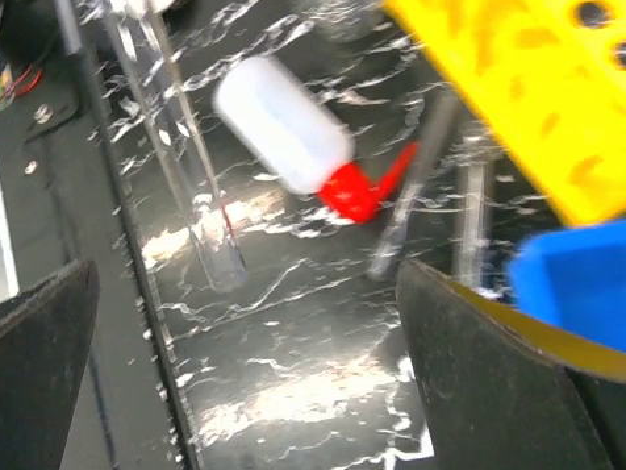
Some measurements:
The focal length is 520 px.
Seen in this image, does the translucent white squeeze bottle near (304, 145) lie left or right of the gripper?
right

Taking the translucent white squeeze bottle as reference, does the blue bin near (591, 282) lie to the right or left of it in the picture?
right

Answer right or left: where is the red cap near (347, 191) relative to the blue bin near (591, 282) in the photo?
left

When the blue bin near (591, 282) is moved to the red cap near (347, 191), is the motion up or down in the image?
up

